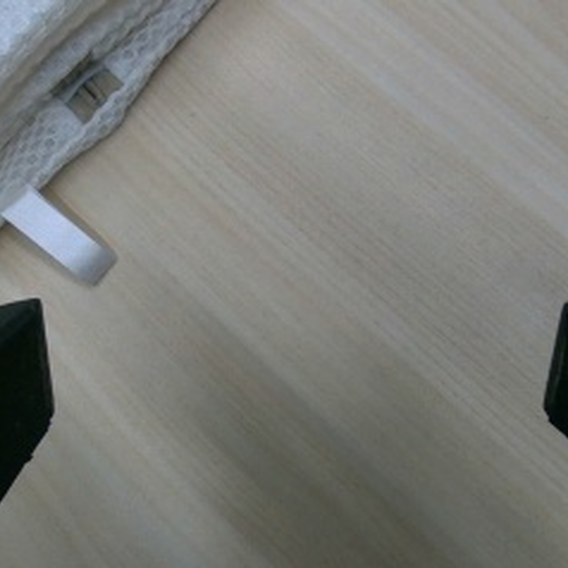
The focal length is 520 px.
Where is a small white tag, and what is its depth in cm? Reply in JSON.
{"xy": [32, 215], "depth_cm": 14.1}
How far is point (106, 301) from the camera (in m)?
0.142
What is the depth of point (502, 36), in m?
0.144
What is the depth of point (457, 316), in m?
0.134
